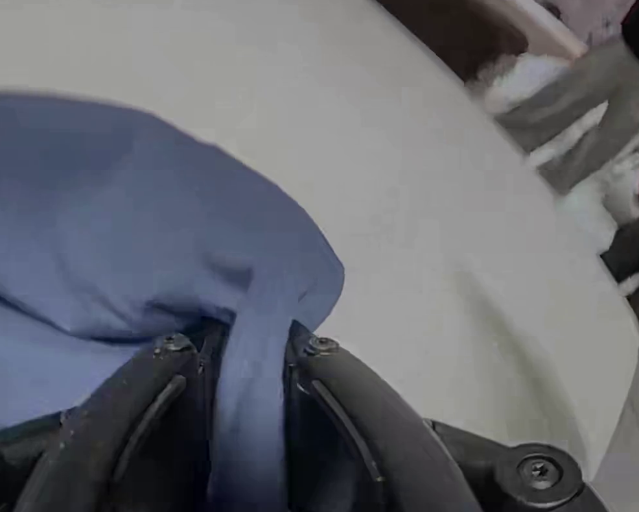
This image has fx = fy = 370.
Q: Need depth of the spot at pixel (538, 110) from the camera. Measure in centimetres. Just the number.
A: 119.3
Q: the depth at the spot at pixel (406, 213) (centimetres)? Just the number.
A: 27.5
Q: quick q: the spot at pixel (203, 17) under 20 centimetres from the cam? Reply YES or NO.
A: NO.
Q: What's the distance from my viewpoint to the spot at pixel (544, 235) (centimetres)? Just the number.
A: 36.7
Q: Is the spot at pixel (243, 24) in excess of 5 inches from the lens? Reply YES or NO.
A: YES.
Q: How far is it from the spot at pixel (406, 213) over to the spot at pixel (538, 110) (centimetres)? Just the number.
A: 130.0
